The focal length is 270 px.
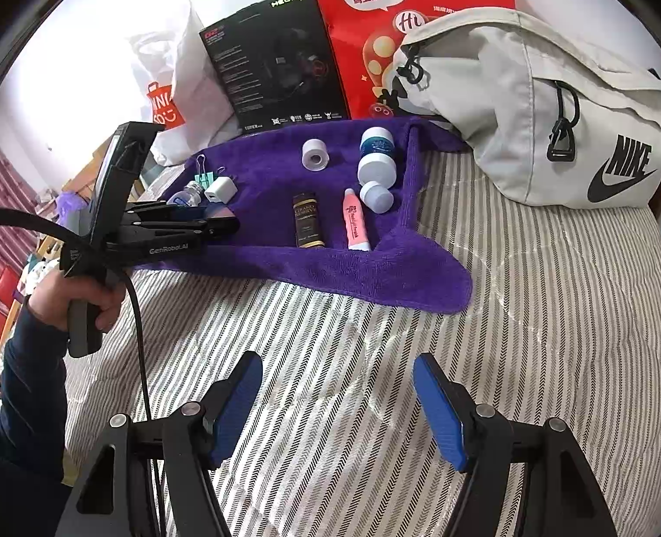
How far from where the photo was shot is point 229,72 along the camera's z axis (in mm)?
334

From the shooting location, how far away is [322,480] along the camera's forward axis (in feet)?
0.401

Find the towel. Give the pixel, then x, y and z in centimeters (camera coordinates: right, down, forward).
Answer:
(290, 260), at (-2.8, -0.5, 18.5)

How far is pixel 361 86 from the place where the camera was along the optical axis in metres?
0.292

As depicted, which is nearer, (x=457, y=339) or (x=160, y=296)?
(x=457, y=339)

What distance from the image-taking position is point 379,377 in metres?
0.154

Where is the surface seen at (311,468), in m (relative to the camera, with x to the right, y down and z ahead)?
(-0.012, 0.120, 0.129)

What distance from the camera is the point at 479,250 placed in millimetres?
189

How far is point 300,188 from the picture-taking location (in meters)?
0.281

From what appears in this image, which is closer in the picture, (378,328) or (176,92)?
(378,328)

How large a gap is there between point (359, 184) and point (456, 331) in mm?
169

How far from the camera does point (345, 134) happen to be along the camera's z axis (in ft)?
0.977

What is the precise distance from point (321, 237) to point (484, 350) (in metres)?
0.150

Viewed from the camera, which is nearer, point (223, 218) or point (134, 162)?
point (134, 162)

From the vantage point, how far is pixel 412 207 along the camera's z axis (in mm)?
188

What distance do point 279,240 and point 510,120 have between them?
0.227 metres

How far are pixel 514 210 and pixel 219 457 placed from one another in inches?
10.75

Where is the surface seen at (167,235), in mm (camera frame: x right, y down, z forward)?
(-124, -27, 175)

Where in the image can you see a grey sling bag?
(551, 117)

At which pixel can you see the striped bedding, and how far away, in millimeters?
(529, 317), 147 millimeters
